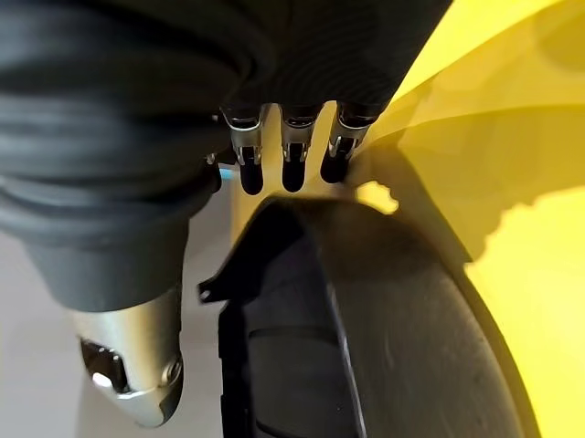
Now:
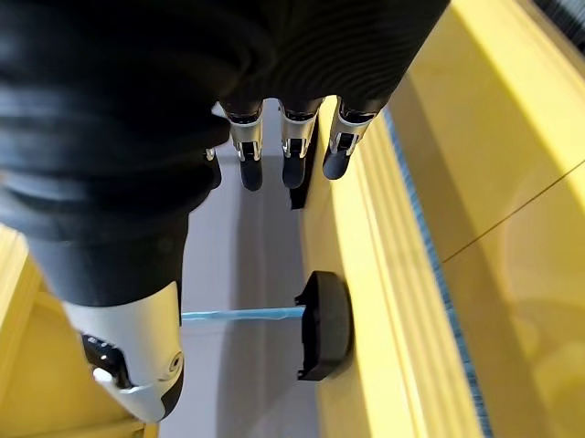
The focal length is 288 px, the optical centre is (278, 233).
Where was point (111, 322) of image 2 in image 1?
on the gripper
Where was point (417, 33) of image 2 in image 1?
on the gripper
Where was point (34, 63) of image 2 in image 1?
on the gripper
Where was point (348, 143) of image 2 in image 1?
on the gripper
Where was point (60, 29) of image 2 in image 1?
on the gripper
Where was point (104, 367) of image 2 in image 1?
on the gripper
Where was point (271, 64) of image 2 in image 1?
on the gripper
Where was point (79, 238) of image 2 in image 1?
on the gripper
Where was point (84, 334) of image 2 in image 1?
on the gripper
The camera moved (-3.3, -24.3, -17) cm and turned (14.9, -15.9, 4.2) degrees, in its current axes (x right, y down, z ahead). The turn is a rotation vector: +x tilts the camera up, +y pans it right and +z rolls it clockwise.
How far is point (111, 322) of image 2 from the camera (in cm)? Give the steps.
In image 1: it moves with the camera, so can't triangulate
Estimated depth ≈ 7.0 cm
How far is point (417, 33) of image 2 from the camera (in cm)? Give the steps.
In image 1: it moves with the camera, so can't triangulate
Estimated depth ≈ 7.0 cm
